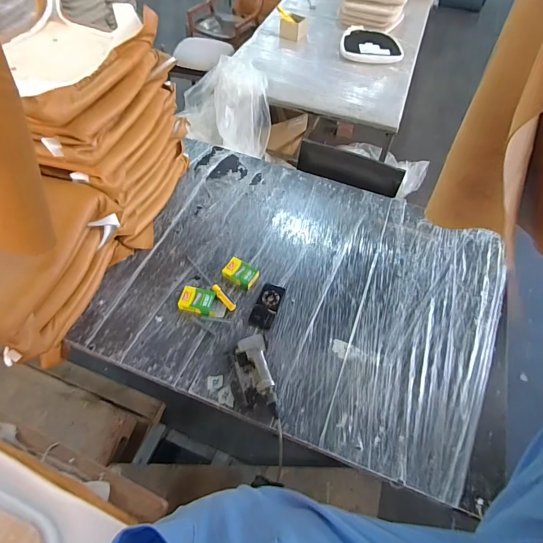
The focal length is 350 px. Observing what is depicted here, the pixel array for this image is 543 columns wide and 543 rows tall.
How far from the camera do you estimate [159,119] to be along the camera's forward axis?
1238 millimetres

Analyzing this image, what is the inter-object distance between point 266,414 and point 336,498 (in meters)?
0.624

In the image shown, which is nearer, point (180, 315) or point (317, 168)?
point (180, 315)

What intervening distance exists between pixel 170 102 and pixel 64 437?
4.615 feet

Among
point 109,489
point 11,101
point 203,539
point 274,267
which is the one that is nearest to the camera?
point 203,539

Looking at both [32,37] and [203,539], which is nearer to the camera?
[203,539]

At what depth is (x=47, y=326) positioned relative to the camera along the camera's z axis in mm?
1013

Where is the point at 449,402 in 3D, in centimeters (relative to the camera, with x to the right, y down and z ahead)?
(54.1, 39.7, 106.9)

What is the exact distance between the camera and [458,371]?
1.127 m

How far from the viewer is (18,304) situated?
3.086 ft

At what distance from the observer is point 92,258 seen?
115.3cm

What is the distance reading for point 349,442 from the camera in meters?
0.989

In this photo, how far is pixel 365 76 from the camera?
2325 millimetres

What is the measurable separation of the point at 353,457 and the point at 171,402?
1.049 metres

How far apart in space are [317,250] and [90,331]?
847 millimetres

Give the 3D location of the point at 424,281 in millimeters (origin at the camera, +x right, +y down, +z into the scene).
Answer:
(567, 35, 1307)

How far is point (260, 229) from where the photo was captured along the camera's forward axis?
140.7 cm

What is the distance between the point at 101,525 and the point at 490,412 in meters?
1.049

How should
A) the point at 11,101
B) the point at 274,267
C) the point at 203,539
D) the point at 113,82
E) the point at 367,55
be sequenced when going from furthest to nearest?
the point at 367,55 > the point at 274,267 > the point at 113,82 > the point at 11,101 > the point at 203,539

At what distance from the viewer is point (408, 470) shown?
3.157 feet

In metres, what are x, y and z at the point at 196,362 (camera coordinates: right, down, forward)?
(-0.236, 0.289, 1.113)

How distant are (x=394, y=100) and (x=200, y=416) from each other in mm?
2122

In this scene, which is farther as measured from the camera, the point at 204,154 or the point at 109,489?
the point at 204,154
